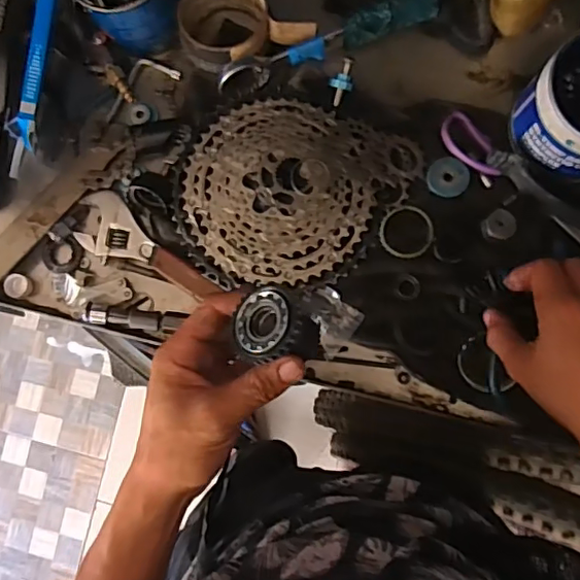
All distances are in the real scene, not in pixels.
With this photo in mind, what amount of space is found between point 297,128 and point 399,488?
0.347m

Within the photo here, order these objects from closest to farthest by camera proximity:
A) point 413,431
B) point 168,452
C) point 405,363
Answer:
point 168,452, point 405,363, point 413,431

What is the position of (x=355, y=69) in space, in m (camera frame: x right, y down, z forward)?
(0.062, -0.211, 0.554)

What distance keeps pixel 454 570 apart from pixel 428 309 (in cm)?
24.0

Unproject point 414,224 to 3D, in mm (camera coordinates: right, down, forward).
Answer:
(113, -61, 534)

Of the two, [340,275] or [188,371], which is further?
[340,275]

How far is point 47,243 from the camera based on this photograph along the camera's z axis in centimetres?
55.4

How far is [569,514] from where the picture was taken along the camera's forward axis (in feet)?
2.244

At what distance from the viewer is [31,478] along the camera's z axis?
4.547 feet

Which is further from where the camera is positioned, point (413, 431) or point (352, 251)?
point (413, 431)

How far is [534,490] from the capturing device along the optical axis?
701mm

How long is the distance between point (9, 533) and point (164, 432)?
1.296 metres

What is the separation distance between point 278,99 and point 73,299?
0.270 meters

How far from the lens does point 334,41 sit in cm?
55.8

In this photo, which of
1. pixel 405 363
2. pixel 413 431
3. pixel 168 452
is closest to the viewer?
pixel 168 452

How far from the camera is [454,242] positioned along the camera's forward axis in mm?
529

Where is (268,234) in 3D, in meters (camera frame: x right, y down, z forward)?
(-0.020, -0.051, 0.521)

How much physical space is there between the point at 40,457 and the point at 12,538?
20.0 centimetres

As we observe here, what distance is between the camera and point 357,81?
55.7 cm

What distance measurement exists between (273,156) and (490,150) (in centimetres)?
19.5

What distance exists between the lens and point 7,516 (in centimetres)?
137.5

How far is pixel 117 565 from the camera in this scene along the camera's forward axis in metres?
0.348
